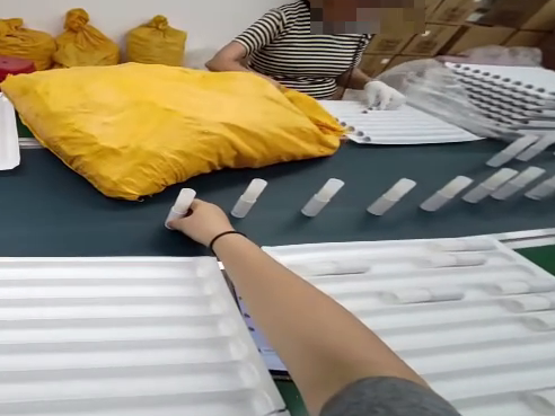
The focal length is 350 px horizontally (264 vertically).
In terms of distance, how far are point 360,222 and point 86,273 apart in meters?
0.556

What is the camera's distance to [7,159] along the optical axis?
1.722ft

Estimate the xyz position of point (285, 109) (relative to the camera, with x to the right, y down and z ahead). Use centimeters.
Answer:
(2.0, -26.3, 79.1)

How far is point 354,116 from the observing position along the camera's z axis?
50.28 inches

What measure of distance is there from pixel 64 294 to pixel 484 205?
0.950 m

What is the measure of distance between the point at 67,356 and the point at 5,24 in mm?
2356

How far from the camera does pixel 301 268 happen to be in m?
0.578

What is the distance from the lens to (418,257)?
71.5cm

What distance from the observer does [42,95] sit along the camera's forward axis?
0.532 metres

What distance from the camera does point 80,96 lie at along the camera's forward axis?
527mm

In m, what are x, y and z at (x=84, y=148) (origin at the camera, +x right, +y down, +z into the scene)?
(-0.293, -0.126, 0.524)

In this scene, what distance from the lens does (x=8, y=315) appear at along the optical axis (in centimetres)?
32.4

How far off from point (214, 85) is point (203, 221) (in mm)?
396

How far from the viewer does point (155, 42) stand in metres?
1.886

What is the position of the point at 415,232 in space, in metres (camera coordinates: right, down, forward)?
(0.227, 0.053, 0.875)

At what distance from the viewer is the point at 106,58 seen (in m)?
1.849
